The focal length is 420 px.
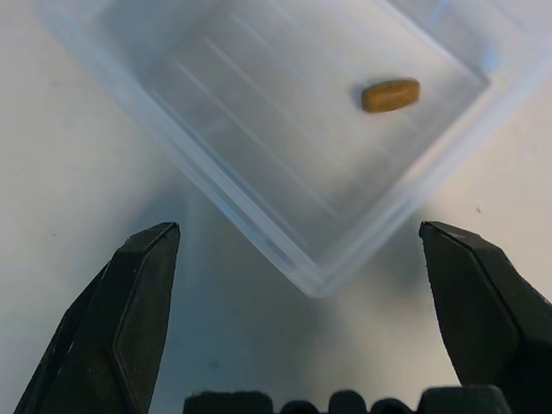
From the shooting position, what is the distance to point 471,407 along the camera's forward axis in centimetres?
6.0

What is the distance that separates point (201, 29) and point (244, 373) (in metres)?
0.122

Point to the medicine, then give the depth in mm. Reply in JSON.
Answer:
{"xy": [392, 95], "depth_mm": 143}

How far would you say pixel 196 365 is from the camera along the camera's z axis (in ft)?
0.434

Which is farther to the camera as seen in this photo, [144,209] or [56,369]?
[144,209]

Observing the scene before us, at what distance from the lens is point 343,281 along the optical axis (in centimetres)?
13.3

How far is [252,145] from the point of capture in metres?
0.144

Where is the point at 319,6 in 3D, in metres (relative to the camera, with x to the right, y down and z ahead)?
(0.016, -0.074, 0.155)

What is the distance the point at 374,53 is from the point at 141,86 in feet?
0.278

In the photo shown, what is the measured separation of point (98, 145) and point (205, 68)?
4.7 cm

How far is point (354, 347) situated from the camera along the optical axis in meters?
0.129

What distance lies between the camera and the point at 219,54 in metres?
0.153

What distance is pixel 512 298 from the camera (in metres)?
0.084

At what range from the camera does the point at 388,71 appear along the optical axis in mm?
148

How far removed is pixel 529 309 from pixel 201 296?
0.093 metres

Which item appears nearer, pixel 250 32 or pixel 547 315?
pixel 547 315

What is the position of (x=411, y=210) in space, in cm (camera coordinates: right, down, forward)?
(4.4, 0.1, 13.7)
